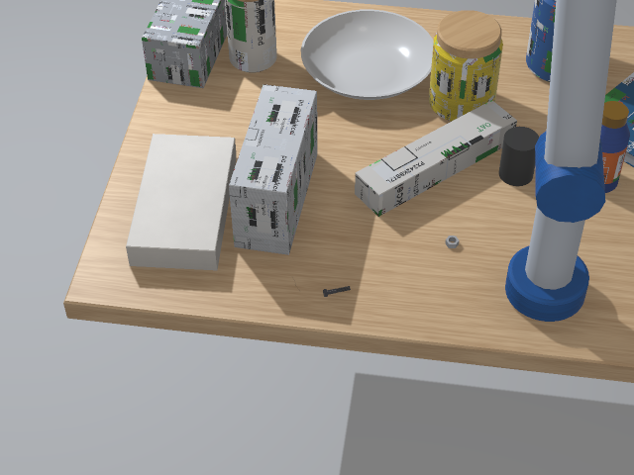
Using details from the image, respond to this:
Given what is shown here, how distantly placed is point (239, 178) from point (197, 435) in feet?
2.42

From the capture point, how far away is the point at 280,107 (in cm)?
132.9

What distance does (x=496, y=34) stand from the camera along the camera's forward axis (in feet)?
4.54

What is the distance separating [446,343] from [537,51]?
0.43m

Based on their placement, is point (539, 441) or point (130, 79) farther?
point (130, 79)

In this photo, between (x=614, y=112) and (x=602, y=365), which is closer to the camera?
(x=602, y=365)

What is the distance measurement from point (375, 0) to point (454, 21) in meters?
1.24

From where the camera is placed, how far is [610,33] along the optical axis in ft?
3.29

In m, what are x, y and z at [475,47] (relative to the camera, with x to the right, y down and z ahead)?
(0.178, -0.214, 1.367)

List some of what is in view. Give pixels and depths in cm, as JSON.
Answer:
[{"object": "cylinder", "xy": [518, 156], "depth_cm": 134.8}]

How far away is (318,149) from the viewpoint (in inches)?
56.08

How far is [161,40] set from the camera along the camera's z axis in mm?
1455

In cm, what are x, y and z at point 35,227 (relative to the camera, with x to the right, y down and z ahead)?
(-50.7, -1.9, 218.0)

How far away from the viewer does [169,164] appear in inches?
53.68

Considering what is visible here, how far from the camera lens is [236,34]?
1.47m

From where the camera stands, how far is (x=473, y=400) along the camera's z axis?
192.4 cm

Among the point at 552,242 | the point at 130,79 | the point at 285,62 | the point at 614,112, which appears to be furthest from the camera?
the point at 130,79

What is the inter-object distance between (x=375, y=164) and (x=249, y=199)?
172 millimetres
